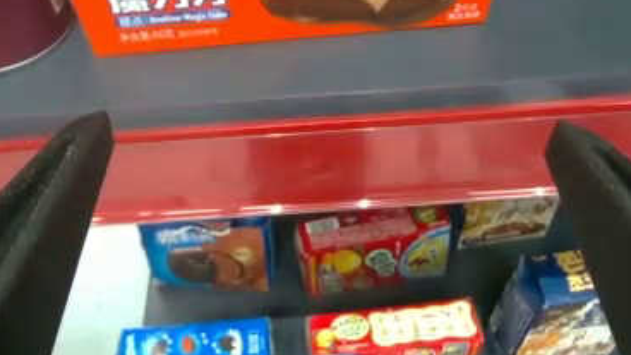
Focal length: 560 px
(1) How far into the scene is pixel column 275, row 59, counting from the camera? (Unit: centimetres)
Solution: I'd estimate 23.1 cm.
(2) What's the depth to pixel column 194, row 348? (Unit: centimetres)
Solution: Approximately 46.7 cm.
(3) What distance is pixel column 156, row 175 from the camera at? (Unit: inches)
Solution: Its depth is about 8.7 in.
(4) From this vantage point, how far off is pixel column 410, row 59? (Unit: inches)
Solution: Roughly 9.0 in.
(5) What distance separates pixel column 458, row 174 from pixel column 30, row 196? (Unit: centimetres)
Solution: Roughly 16.8 cm.
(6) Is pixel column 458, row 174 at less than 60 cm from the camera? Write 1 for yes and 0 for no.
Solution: 1
